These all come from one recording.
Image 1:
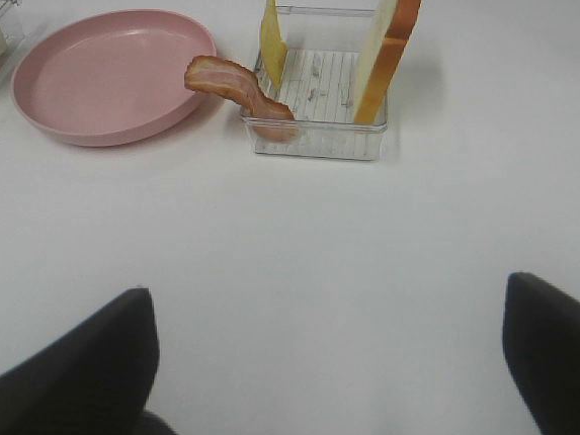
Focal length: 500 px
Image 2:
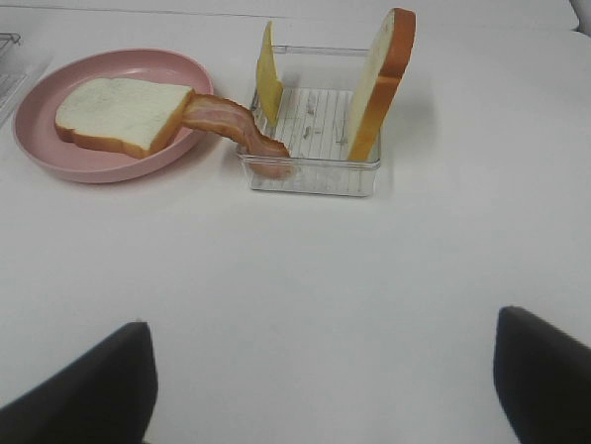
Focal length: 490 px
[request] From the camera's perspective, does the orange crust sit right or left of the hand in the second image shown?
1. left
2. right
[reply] 2
